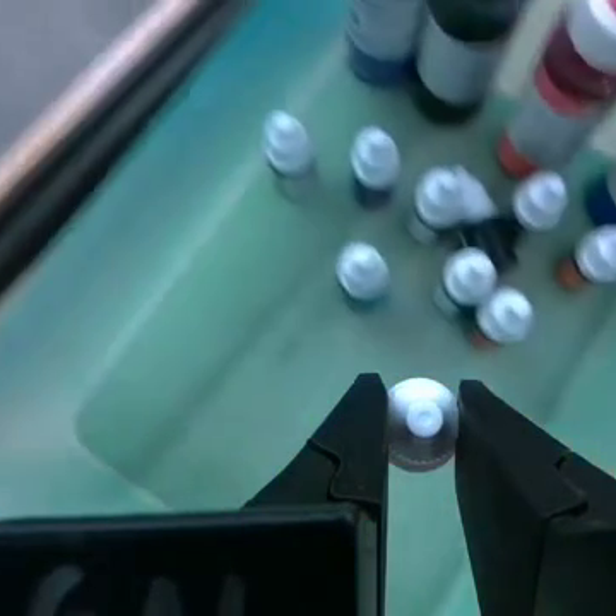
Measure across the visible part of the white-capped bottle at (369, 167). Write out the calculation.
Real size ≈ 1.9 cm
Edge pixels: (351, 167), (399, 167)
Size in the image = 399 - 351 = 48 px
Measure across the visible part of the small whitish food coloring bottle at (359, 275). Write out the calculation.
Real size ≈ 1.8 cm
Edge pixels: (341, 285), (386, 262)
Size in the image = √((386 - 341)² + (285 - 262)²) = 51 px
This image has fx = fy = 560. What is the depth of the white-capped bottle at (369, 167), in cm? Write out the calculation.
Distance = focal length · real size / size in the image = 560 · 1.9 / 48 = 22.2 cm
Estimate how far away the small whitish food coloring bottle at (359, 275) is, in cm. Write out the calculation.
Distance = focal length · real size / size in the image = 560 · 1.8 / 51 = 19.8 cm
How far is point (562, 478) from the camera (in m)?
0.067
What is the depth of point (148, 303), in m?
0.234
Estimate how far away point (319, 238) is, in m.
0.244
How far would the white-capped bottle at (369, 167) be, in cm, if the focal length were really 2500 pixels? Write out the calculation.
Distance = focal length · real size / size in the image = 2500 · 1.9 / 48 = 99.0 cm
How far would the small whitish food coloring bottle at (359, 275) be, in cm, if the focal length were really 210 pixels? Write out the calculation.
Distance = focal length · real size / size in the image = 210 · 1.8 / 51 = 7.4 cm
